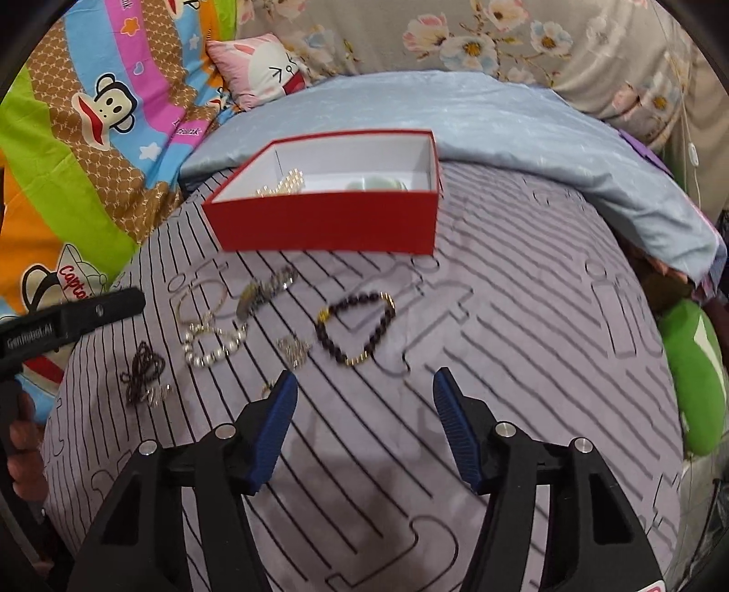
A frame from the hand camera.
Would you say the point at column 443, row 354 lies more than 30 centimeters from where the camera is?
no

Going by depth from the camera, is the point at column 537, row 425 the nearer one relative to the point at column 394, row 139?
yes

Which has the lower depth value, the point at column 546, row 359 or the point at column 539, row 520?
the point at column 539, row 520

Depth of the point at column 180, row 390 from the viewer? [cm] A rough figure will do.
19 centimeters

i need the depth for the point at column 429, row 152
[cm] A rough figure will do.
32 centimeters

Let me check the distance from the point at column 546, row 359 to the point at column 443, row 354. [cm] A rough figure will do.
8 centimeters

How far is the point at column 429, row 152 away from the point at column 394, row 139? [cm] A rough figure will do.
5 centimeters

